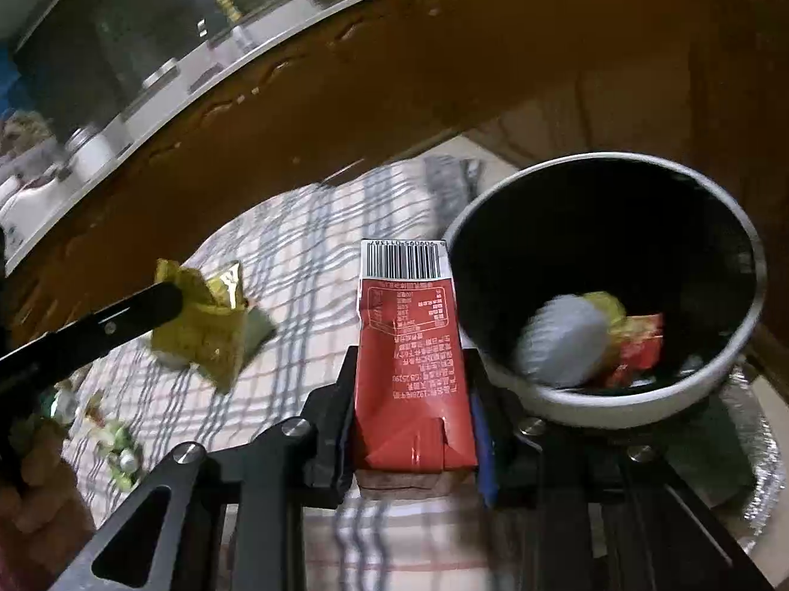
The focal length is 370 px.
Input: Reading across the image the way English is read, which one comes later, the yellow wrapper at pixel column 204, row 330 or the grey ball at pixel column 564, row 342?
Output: the grey ball
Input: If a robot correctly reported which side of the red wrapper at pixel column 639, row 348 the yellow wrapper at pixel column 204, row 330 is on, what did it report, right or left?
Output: left
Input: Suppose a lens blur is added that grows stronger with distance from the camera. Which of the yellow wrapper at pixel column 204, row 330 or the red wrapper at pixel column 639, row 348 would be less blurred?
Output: the yellow wrapper
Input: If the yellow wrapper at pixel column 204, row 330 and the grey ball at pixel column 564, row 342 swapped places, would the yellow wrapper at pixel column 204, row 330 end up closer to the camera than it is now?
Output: no
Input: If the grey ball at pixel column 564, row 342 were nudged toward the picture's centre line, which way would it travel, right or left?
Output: left
